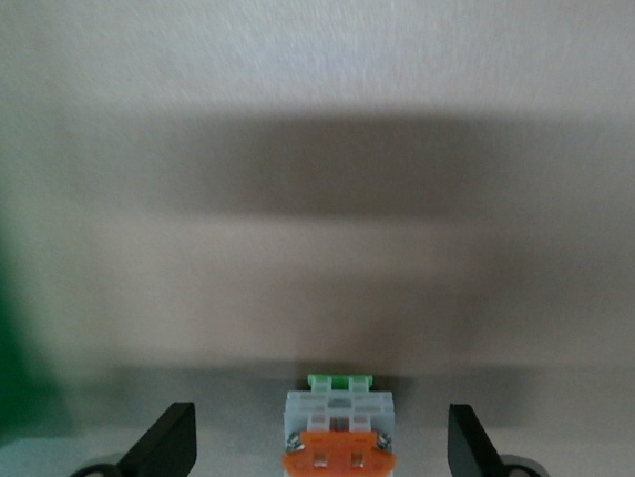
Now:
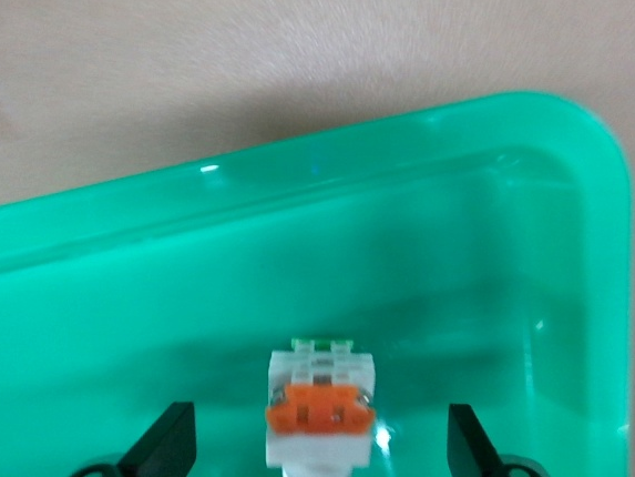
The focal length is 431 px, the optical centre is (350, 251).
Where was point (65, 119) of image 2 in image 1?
out of view
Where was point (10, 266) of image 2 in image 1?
out of view
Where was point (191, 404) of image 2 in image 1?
on the gripper
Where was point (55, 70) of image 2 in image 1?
out of view
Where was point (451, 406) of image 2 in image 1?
on the gripper
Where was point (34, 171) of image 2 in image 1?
out of view
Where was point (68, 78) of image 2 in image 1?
out of view
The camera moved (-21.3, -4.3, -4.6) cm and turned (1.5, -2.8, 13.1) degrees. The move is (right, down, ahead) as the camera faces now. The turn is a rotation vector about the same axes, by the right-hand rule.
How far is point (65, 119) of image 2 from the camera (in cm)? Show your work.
Same point in image 1: out of view, so can't triangulate
Depth ≈ 14.1 cm
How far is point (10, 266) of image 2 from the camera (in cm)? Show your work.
Same point in image 1: out of view, so can't triangulate
Depth ≈ 15.2 cm
